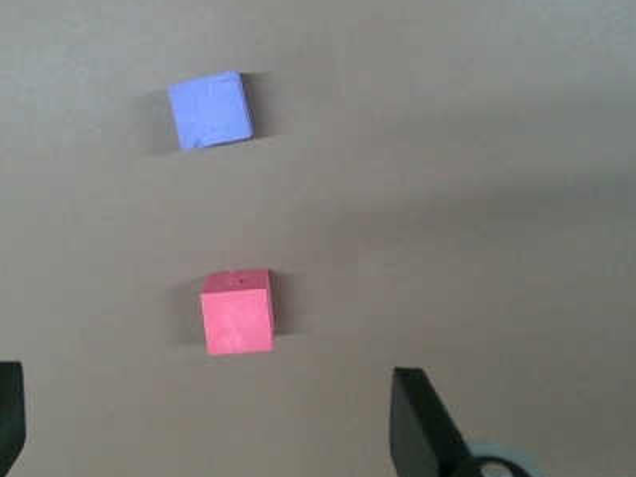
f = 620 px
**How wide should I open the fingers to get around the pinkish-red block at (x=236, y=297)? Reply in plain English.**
The physical width of the pinkish-red block at (x=236, y=297) comes out to 0.065 m.

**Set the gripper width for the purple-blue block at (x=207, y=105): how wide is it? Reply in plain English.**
The purple-blue block at (x=207, y=105) is approximately 0.061 m in width.

